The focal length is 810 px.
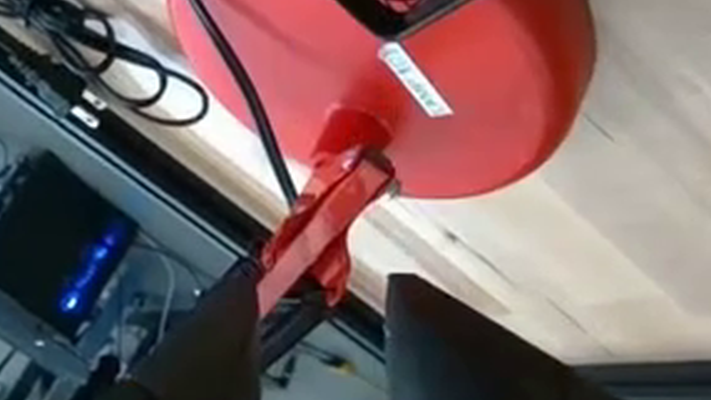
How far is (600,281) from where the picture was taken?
37.2 cm

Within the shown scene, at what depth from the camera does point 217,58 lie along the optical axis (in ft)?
0.957

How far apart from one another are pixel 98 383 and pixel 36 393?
0.823ft

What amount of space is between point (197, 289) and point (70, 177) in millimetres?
802

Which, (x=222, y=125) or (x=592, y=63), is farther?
(x=222, y=125)

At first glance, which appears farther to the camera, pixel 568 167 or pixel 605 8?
pixel 568 167

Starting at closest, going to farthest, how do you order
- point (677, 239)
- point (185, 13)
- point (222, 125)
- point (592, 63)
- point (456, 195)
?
point (592, 63), point (185, 13), point (456, 195), point (677, 239), point (222, 125)

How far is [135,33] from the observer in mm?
350

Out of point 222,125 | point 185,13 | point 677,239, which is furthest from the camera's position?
point 222,125

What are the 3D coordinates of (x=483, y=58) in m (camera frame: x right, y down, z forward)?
(0.037, -0.042, 0.242)

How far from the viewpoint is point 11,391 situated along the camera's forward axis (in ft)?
10.160

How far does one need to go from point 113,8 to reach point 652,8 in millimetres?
218

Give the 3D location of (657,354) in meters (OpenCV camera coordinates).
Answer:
(0.144, 0.074, 0.408)

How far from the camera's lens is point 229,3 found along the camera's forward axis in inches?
10.47

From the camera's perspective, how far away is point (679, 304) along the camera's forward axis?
36.2 cm

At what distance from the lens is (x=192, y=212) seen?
45.0 cm

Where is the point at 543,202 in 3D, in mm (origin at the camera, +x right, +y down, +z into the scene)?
(75, 1, 339)

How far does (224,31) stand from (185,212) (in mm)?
195

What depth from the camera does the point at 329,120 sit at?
0.289 metres

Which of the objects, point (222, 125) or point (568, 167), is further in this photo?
point (222, 125)

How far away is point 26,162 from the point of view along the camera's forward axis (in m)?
2.984

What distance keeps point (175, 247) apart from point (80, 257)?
38.9cm

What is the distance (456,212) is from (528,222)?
0.108ft
